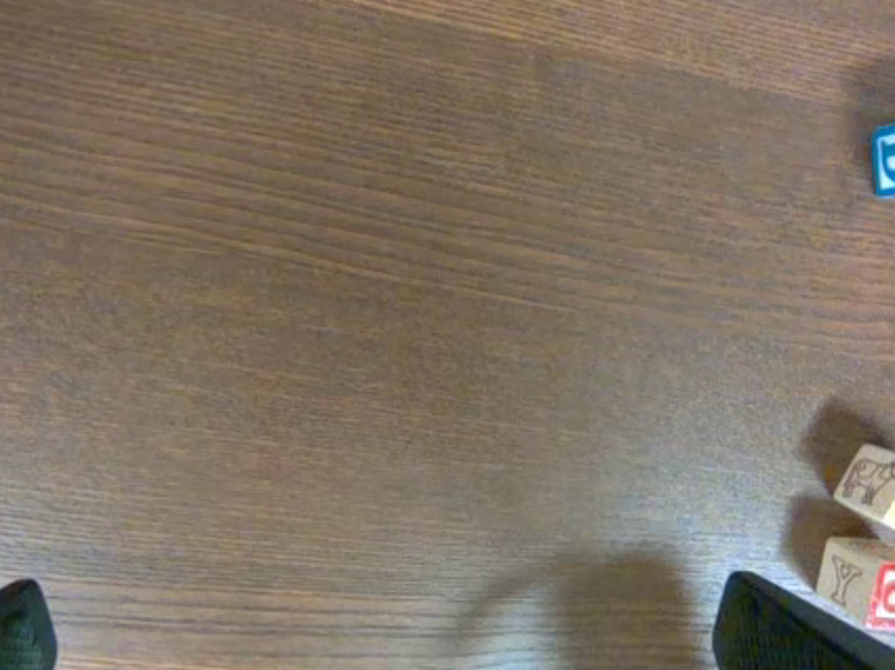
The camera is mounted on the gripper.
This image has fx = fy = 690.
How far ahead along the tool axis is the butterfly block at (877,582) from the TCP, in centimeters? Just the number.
15.5

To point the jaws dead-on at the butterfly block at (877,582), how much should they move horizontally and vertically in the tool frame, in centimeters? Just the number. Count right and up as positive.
21.4, -14.1

